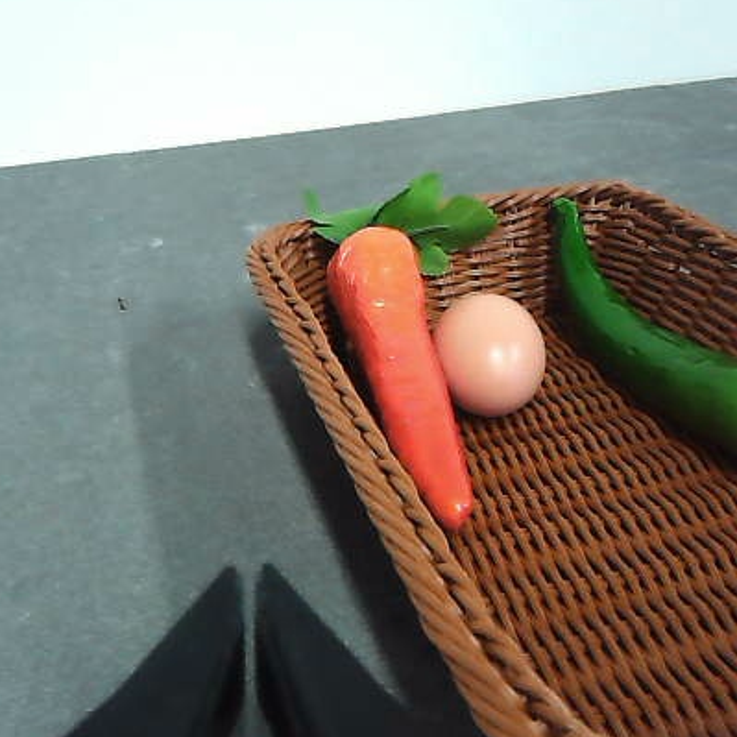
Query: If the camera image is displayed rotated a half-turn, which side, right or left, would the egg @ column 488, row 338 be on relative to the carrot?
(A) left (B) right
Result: A
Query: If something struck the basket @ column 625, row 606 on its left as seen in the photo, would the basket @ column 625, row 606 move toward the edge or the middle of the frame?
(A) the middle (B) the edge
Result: B
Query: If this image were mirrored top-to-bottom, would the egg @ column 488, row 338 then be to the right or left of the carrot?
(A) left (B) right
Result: B
